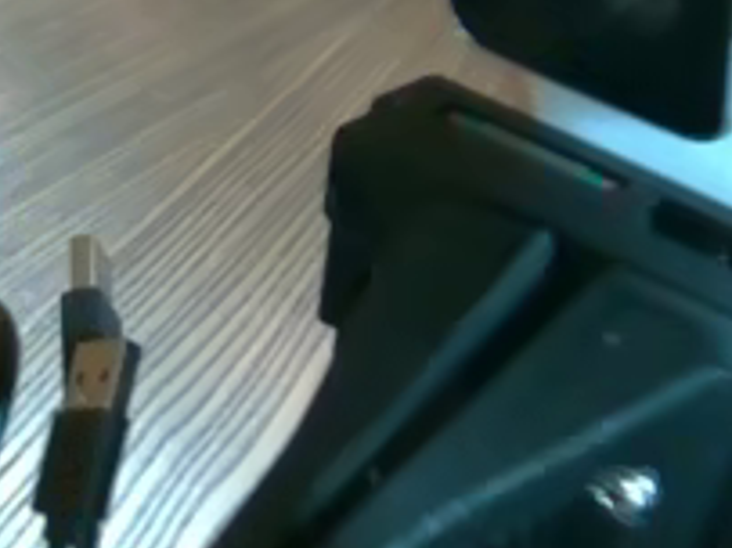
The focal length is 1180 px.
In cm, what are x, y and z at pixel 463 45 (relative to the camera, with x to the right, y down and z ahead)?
(5.9, -14.7, 76.9)

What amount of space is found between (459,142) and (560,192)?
0.060ft

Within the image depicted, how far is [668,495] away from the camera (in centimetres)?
16.4

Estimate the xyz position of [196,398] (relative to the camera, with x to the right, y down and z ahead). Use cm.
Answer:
(-6.3, 4.5, 42.6)

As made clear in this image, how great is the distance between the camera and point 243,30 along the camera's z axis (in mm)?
495

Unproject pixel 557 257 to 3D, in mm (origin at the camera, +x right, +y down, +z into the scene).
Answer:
(25, -2, 170)

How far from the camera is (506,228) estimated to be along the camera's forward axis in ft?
0.56

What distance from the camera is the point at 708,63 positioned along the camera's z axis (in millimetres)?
144

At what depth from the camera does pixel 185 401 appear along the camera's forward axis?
0.42m

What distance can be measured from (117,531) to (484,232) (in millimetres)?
241

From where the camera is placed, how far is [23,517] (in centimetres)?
33.1

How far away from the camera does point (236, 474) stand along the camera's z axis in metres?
0.45

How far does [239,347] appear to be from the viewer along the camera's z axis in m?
0.46

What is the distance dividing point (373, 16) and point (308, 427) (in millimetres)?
510

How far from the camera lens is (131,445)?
386 millimetres
